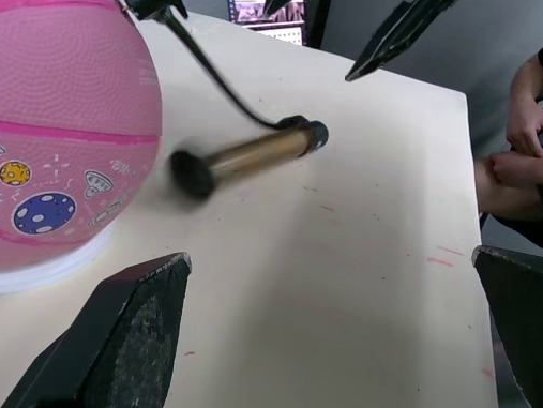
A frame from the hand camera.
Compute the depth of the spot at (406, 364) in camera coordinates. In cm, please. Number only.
24
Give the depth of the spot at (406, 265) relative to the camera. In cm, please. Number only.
31
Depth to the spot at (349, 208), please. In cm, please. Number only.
36
